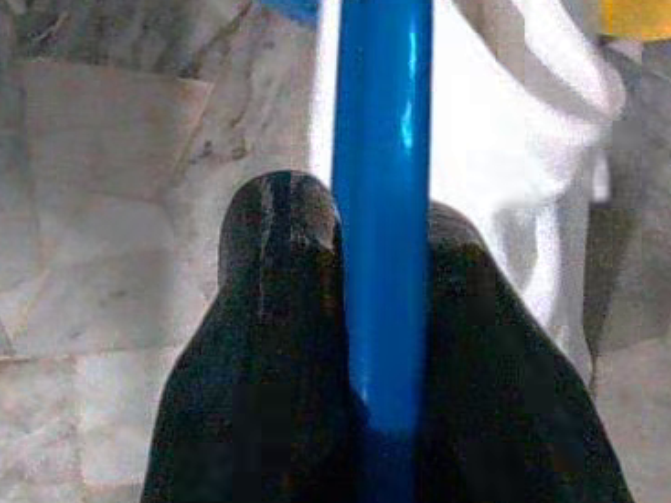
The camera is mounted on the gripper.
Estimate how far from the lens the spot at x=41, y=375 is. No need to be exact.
About 0.86 meters.
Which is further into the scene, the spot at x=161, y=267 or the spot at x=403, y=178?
Farther: the spot at x=161, y=267
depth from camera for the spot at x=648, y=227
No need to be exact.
0.87 meters.
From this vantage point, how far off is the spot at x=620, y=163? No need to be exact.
About 0.91 meters.
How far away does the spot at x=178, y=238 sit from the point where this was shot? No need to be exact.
It's 0.92 meters away.
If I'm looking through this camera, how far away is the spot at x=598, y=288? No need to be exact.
Estimated at 0.84 meters.
